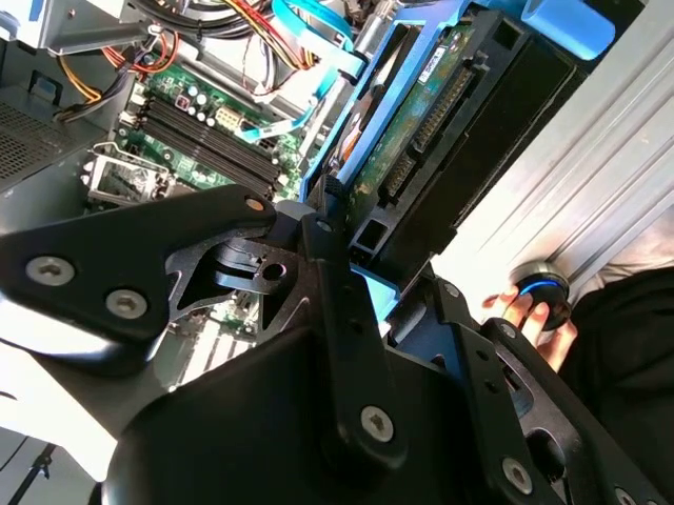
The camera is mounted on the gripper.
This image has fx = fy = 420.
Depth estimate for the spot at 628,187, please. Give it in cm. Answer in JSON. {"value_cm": 42.0}
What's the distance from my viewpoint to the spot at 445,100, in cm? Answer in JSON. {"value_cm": 10.6}
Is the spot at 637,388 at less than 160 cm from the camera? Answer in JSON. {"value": true}
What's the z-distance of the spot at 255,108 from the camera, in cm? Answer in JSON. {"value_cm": 38.0}
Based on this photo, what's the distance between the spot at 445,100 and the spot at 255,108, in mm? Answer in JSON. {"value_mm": 306}
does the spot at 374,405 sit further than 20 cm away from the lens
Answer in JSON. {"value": false}
